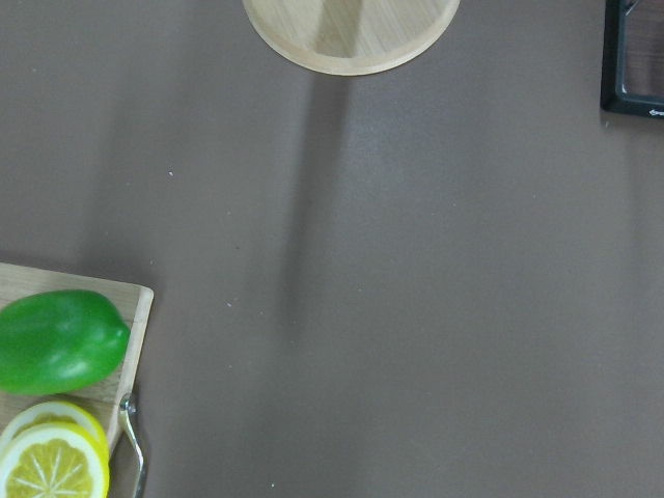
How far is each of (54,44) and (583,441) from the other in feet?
1.369

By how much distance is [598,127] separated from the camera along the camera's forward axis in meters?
0.302

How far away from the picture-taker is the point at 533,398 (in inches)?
10.68

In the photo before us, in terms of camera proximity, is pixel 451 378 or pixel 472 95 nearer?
pixel 451 378

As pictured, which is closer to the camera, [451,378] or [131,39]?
[451,378]

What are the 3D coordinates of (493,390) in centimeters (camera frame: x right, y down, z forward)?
(9.1, 8.1, 27.3)

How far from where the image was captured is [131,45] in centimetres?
32.5

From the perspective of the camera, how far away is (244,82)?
317 mm

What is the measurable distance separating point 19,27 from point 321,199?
246mm

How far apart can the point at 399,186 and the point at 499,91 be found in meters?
0.091

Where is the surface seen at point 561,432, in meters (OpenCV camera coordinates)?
(0.128, 0.103, 0.267)

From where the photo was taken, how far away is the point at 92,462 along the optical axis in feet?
0.789

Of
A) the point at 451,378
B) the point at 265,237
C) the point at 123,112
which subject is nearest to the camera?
the point at 451,378

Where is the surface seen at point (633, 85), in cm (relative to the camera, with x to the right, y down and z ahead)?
(18.9, -10.2, 30.1)

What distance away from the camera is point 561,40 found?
315 mm

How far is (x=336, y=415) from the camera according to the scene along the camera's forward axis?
27.3cm

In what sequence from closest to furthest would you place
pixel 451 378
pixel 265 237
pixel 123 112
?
pixel 451 378 < pixel 265 237 < pixel 123 112

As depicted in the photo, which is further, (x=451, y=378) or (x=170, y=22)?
(x=170, y=22)

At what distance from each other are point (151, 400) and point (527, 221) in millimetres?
247

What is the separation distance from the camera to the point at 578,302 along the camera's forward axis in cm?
28.1

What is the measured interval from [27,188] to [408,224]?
0.244m

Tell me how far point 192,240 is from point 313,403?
122 millimetres

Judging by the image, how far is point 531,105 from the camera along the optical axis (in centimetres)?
30.7
